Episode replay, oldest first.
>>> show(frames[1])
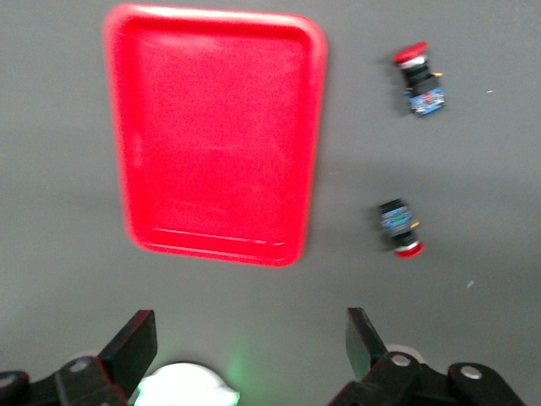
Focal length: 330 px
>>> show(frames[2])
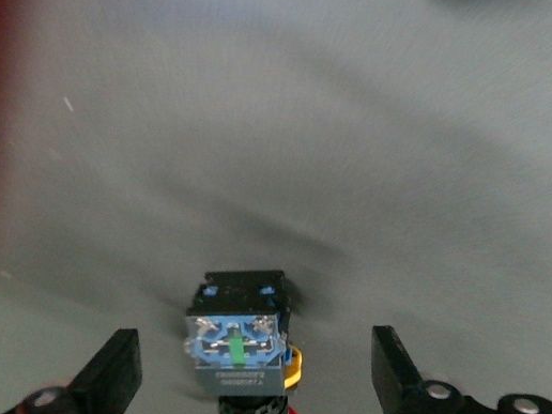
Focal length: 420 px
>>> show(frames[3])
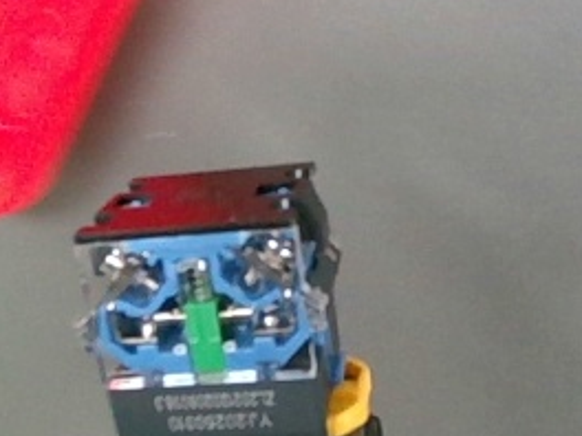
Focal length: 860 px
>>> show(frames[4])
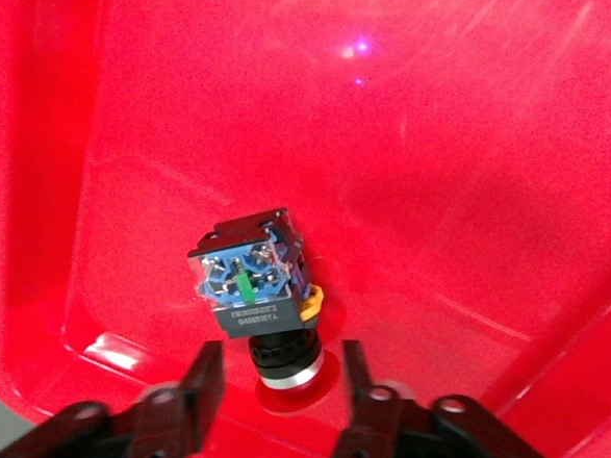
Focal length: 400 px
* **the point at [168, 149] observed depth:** 157 mm
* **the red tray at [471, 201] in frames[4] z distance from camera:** 148 mm
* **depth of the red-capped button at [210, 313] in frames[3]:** 117 mm
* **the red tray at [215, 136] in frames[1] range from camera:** 449 mm
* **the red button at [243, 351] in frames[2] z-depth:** 139 mm
